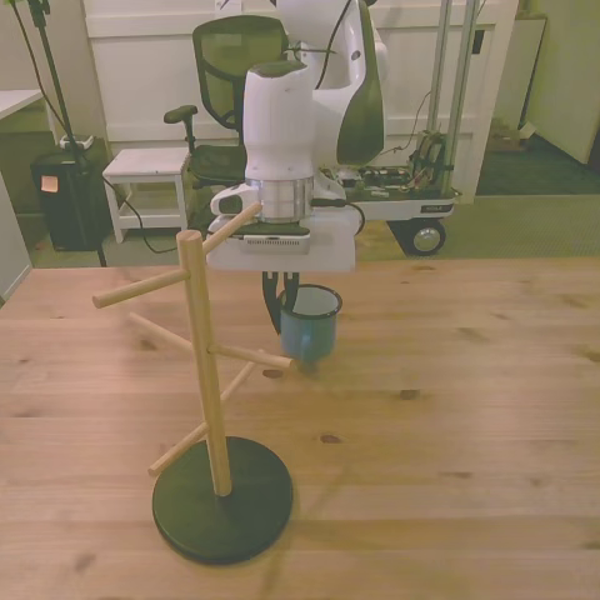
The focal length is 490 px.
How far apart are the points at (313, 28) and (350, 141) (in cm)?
22.1
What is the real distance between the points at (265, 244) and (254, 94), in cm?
18.4
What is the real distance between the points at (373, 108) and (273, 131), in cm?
14.4
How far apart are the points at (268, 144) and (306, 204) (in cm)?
9.0
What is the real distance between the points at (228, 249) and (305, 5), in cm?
37.1
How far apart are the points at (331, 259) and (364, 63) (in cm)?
26.8
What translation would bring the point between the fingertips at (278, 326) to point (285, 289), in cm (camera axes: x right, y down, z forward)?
0.8, -5.4, -3.7
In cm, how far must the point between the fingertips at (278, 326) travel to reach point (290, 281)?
7.8
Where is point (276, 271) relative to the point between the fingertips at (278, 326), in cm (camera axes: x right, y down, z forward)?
-0.4, -7.7, -4.5
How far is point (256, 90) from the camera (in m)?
0.557
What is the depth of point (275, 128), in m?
0.561
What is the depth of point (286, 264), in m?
0.651
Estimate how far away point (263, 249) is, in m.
0.648
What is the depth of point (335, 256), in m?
0.636
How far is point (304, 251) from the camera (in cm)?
64.0
